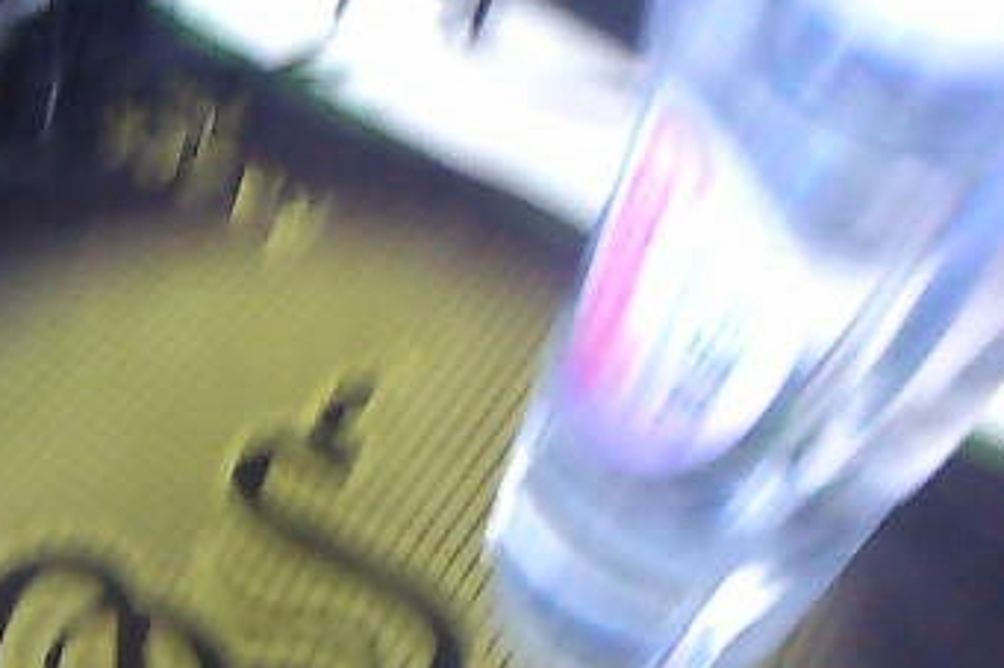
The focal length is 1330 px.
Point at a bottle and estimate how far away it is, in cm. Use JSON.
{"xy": [899, 139], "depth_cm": 13.1}
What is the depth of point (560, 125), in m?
0.339
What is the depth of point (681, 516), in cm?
18.7
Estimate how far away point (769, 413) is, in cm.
16.1
